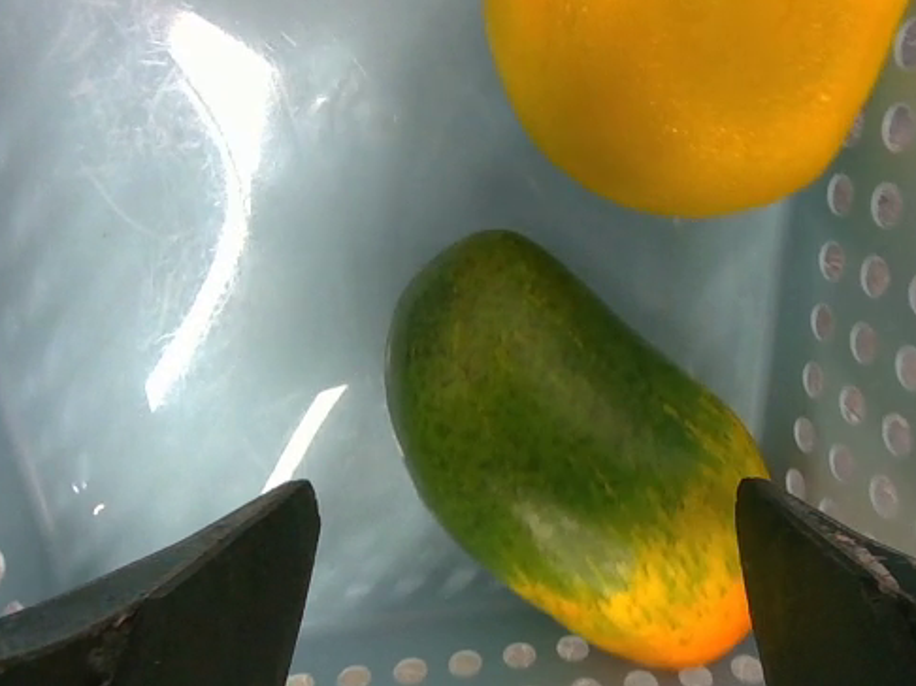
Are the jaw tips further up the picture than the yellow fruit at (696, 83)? No.
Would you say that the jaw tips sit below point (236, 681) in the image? No.
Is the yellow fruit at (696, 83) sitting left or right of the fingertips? Hmm, right.
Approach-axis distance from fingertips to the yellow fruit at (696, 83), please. 1.1 inches more.
